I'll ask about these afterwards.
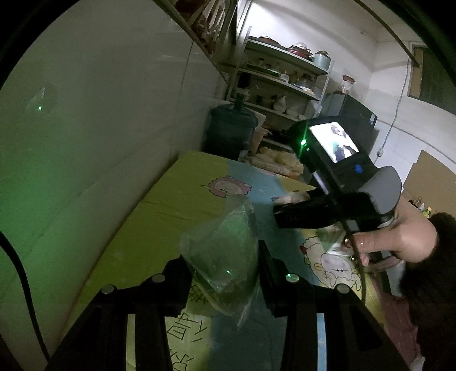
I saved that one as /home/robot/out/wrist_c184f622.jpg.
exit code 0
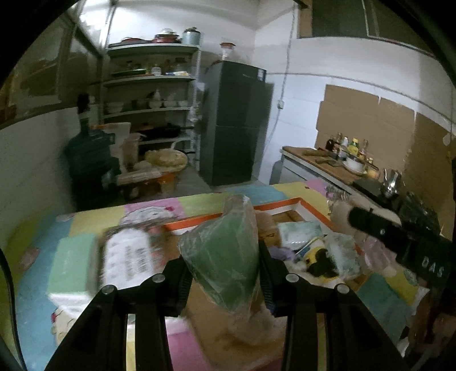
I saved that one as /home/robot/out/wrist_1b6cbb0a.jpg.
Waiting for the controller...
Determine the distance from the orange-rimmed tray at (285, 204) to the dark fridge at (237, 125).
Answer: 168.5 centimeters
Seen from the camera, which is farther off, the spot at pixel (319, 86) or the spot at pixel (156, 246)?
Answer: the spot at pixel (319, 86)
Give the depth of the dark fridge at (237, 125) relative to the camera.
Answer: 183.0 centimeters
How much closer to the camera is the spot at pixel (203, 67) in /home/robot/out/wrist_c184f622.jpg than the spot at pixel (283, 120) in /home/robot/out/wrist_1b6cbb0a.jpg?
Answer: 141.8 centimeters
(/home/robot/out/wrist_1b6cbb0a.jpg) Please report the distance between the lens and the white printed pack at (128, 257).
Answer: 16.3 centimeters
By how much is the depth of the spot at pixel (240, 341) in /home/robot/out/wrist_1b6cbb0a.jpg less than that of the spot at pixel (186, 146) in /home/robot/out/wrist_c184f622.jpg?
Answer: 35.5 centimeters
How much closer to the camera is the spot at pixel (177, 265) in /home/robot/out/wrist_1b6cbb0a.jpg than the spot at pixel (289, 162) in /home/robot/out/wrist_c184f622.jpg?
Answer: 113.6 centimeters
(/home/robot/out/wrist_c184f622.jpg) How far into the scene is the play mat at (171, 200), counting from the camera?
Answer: 24.7 centimeters
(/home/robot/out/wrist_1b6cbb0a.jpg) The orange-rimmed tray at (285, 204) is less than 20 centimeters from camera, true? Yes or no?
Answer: no
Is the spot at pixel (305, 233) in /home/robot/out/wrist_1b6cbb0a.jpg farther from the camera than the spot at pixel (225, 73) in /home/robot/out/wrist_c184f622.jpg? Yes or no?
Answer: no
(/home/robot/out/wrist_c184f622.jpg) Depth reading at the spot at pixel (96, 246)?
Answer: 13.6 centimeters
